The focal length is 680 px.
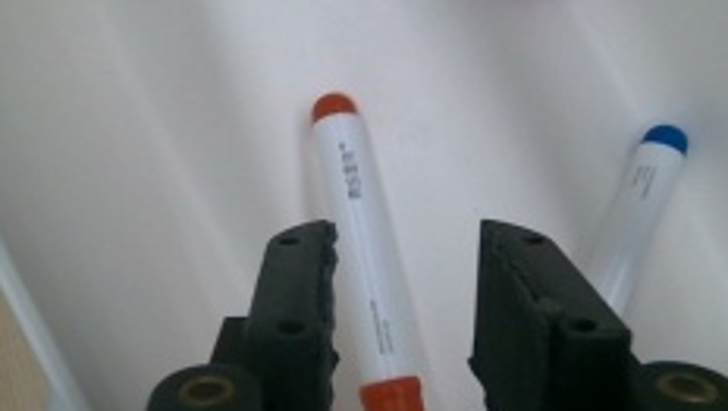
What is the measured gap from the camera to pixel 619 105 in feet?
0.800

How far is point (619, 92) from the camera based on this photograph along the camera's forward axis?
0.243 meters

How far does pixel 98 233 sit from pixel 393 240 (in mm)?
93

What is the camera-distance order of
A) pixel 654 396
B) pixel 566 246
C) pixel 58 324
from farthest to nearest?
pixel 566 246 > pixel 58 324 > pixel 654 396

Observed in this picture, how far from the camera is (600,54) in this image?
0.791ft

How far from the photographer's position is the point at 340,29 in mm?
231

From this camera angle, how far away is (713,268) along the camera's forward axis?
24.0 cm

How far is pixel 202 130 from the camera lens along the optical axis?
22.3cm

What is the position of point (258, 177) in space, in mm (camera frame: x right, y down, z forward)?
(-34, -9, 223)

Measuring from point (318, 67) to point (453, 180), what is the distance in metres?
0.059

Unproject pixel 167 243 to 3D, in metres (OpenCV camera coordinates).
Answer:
(-0.063, 0.012, 0.215)

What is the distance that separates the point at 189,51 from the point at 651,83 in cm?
15.7

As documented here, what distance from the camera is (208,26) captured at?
8.99 inches

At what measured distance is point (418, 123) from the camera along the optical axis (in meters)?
0.231

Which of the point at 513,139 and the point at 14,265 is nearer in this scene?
the point at 14,265

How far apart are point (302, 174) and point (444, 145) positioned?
0.049 meters

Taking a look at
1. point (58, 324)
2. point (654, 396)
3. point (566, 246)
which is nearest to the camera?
point (654, 396)

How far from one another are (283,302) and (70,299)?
15.2cm

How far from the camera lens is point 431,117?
23.2 centimetres

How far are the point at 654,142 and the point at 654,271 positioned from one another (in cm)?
4.4

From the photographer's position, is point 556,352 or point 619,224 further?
point 619,224

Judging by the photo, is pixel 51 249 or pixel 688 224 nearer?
pixel 51 249

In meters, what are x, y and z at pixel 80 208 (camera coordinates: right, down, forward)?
(-0.090, 0.001, 0.213)
